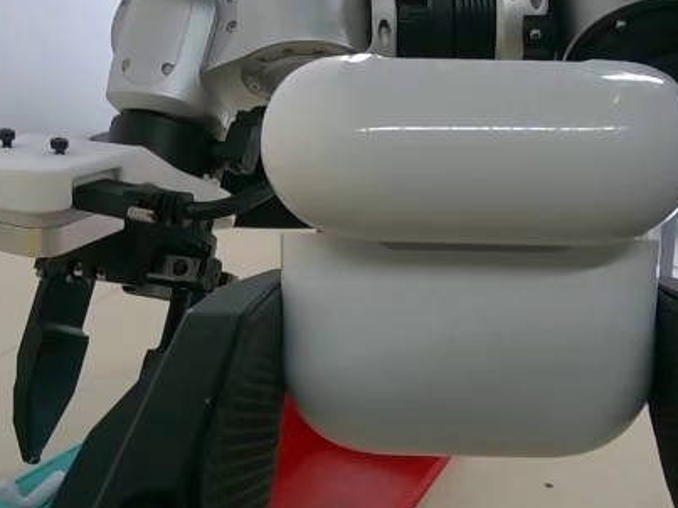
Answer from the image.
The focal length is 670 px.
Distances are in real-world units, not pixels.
point column 646, row 84 to point column 372, row 238 dist	0.038 m
point column 298, row 52 to point column 593, row 374 dist	0.208 m
point column 179, row 283 to point column 660, row 323 dist	0.211 m
nearer item, point column 298, row 52 vs point column 246, row 295	point column 246, row 295
camera-to-point column 660, row 323 distance	0.085 m
further back: point column 179, row 283 or point column 593, row 374	point column 179, row 283
camera-to-point column 372, row 238 distance	0.083 m
distance camera to point column 646, row 84	0.075 m
